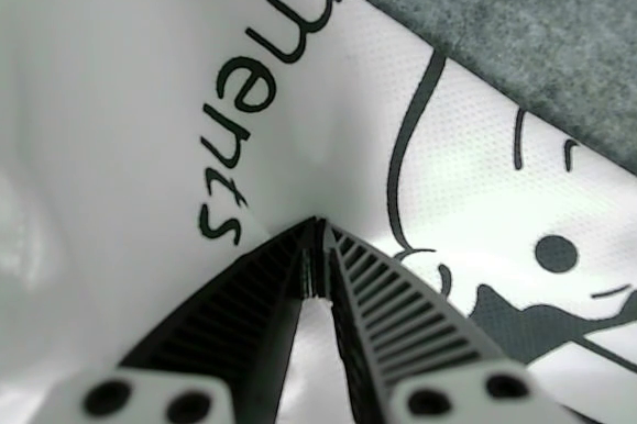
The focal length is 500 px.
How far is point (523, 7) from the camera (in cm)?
11.6
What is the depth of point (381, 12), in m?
0.116
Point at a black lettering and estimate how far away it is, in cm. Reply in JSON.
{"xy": [259, 71], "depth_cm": 13.0}
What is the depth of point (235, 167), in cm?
13.4
